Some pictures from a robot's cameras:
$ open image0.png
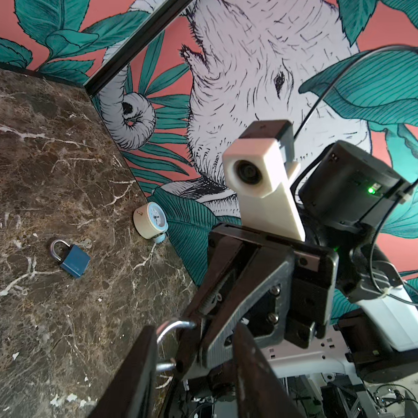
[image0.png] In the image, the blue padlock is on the left.
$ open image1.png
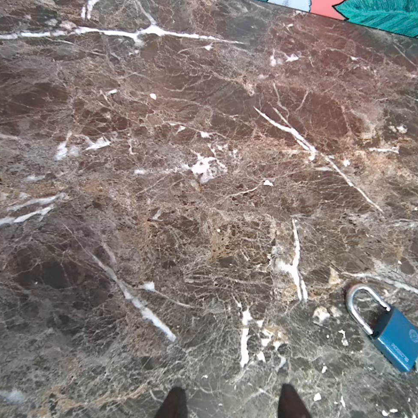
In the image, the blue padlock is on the right.
